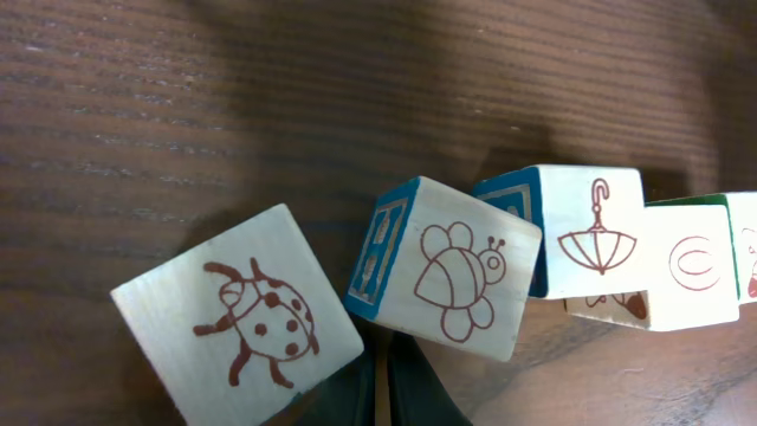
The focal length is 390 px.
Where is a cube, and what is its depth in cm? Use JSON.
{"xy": [442, 273], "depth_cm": 7.4}
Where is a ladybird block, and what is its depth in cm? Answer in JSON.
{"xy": [238, 320], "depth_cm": 6.3}
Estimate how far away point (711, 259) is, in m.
0.097
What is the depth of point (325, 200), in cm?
9.9
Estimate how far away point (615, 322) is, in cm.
10.1
